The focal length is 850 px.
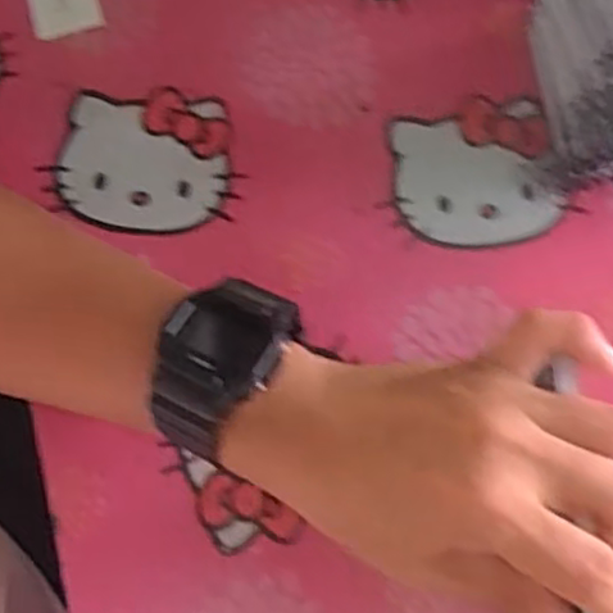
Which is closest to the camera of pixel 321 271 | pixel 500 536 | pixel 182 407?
pixel 500 536

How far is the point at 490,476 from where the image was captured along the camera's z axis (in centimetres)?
24.5

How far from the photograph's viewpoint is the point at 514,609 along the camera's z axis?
0.862 ft

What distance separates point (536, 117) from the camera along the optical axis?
15.40 inches

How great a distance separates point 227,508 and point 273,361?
0.315ft

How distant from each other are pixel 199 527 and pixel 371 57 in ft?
0.752

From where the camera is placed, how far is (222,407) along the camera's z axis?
273 millimetres

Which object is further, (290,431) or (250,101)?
(250,101)

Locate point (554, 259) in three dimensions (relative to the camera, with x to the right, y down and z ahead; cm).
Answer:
(10.9, -2.1, 37.0)

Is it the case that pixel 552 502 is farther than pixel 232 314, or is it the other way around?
pixel 232 314

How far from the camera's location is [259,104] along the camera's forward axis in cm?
39.5

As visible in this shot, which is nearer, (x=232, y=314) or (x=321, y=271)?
(x=232, y=314)

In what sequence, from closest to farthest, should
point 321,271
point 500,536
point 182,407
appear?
point 500,536 < point 182,407 < point 321,271

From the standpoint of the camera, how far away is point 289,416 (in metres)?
0.279

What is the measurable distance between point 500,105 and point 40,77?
0.220 metres

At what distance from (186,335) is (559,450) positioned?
0.404 feet

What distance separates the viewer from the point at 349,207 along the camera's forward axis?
377mm

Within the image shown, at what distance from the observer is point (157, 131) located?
0.395 meters

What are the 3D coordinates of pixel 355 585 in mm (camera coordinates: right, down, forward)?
(19, 109, 335)

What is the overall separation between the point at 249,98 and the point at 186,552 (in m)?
0.205

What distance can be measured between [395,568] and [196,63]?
0.833ft

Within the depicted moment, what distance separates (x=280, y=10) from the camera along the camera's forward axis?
1.361ft

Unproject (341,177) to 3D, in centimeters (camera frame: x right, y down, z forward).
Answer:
(1.6, -5.9, 38.2)
